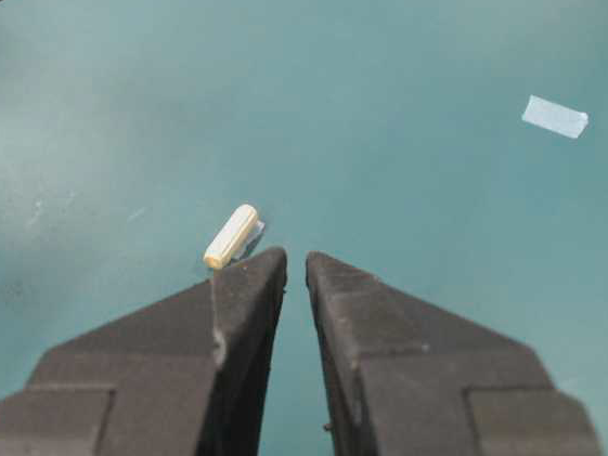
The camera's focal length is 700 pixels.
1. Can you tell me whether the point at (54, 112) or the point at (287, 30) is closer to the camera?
the point at (54, 112)
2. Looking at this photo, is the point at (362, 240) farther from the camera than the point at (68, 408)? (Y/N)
Y
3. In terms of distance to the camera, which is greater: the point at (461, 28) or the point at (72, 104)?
the point at (461, 28)
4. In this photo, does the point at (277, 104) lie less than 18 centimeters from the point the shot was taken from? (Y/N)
N
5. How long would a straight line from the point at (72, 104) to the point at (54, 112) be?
around 0.7 centimeters
